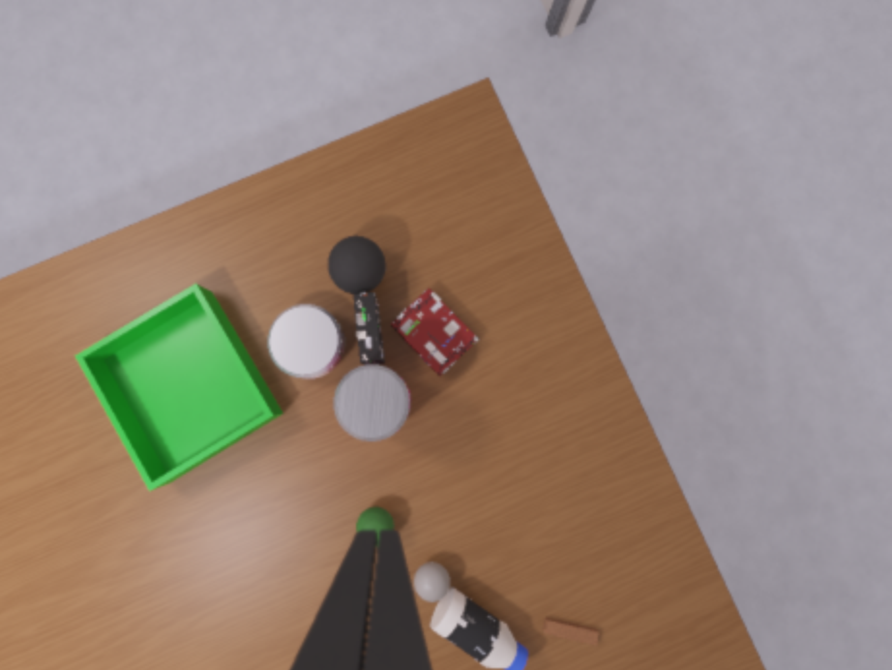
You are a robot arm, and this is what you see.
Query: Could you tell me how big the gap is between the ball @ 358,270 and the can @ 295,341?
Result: 3 cm
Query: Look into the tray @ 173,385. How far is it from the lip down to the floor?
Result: 4 cm
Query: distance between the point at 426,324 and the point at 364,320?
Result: 8 cm
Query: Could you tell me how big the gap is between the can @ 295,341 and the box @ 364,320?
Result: 2 cm
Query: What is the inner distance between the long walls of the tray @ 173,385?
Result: 14 cm
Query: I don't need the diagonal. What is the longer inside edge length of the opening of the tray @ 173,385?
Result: 16 cm
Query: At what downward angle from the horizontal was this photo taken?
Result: 82°
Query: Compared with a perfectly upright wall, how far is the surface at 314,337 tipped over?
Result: 90°
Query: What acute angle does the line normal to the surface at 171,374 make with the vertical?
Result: 0°
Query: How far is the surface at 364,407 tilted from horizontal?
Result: 0°
